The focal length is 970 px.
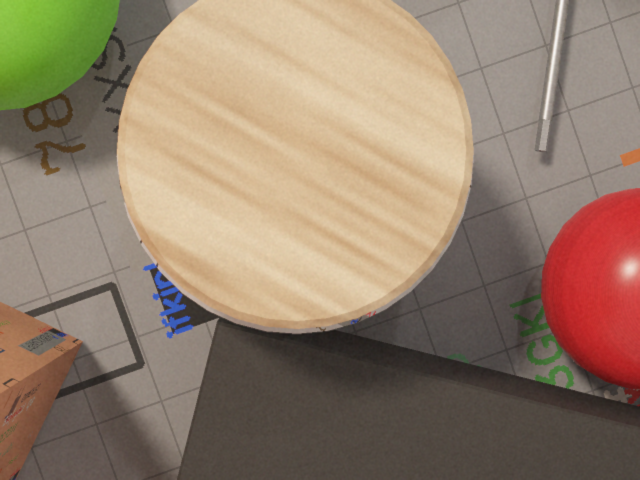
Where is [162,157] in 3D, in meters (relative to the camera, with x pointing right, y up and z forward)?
(-0.034, 0.018, 0.209)

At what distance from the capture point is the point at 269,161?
209mm

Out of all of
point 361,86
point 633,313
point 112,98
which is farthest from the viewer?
point 112,98

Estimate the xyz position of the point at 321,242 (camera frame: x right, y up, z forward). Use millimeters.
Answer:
(0, -1, 210)

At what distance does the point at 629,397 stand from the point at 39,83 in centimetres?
21.0

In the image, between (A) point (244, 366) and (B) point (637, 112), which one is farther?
(B) point (637, 112)

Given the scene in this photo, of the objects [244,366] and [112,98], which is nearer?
[244,366]

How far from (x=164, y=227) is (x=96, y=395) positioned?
12.4 centimetres

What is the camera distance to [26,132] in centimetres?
31.1

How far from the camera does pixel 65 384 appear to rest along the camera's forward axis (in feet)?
1.030

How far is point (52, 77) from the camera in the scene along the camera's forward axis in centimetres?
26.7

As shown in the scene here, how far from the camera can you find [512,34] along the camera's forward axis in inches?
12.35

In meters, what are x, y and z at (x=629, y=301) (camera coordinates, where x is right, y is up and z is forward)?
(0.084, -0.017, 0.263)

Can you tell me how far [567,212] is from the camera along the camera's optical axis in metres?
0.316

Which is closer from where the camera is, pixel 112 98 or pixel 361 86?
pixel 361 86

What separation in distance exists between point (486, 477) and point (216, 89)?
0.436 ft

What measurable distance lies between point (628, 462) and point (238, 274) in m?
0.130

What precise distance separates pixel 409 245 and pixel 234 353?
0.075m

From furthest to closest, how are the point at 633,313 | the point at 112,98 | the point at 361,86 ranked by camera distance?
1. the point at 112,98
2. the point at 633,313
3. the point at 361,86

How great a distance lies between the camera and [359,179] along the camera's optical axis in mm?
210

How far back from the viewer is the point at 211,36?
208 millimetres

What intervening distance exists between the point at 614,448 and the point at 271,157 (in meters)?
0.133

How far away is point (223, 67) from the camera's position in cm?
20.8
